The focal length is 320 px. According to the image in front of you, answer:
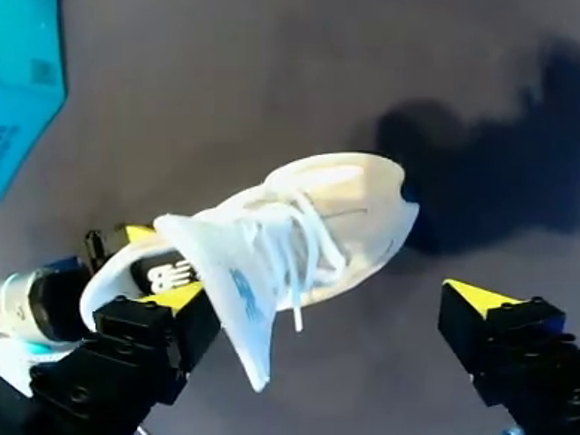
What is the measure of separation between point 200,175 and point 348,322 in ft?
0.641

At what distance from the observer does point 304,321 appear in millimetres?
291

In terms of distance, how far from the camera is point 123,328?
7.8cm

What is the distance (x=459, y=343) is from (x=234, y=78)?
265 millimetres

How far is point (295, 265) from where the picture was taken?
18.6cm

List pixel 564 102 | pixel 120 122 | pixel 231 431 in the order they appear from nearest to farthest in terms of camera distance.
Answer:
1. pixel 564 102
2. pixel 120 122
3. pixel 231 431

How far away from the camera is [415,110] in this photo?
0.227 meters

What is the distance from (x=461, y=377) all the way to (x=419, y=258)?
0.496 ft

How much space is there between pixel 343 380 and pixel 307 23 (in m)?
0.349

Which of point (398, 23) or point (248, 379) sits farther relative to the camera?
point (248, 379)

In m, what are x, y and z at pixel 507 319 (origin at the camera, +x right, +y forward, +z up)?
(0.061, 0.072, -0.033)

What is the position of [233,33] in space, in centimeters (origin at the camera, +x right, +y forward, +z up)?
(-5.8, 25.5, 16.9)

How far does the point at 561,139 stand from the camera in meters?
0.194

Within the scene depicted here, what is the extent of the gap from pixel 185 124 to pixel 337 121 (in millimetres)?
148

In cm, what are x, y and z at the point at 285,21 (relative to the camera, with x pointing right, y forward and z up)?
(-0.8, 24.0, 17.2)

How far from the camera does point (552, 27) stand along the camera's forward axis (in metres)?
0.170

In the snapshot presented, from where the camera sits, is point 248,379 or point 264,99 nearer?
point 264,99

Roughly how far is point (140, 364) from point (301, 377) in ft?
0.918

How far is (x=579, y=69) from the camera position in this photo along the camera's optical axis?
0.562ft

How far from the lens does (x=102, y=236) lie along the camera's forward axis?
0.290 m

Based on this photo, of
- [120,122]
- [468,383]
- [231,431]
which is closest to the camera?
[468,383]

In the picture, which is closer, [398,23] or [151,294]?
[398,23]

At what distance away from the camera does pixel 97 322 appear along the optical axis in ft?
0.259
